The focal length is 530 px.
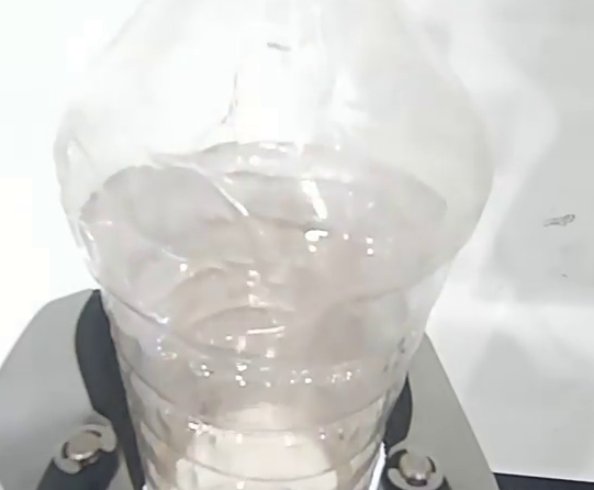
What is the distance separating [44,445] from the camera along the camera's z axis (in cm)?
8.7

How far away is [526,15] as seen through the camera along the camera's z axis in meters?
0.23

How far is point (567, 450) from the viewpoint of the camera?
288 millimetres

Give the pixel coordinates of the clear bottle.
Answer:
(268, 195)

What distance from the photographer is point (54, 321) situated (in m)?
0.11

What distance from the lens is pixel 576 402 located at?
28.0 cm

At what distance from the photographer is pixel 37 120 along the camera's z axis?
0.26 m

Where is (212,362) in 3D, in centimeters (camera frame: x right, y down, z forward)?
(-1.4, 1.9, 8.3)

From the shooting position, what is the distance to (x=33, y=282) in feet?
0.92

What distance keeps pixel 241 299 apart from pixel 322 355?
17 millimetres

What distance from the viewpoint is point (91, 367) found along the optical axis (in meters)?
0.10

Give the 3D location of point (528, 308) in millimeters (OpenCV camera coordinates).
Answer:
(116, 32, 268)

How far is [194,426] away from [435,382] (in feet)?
0.17
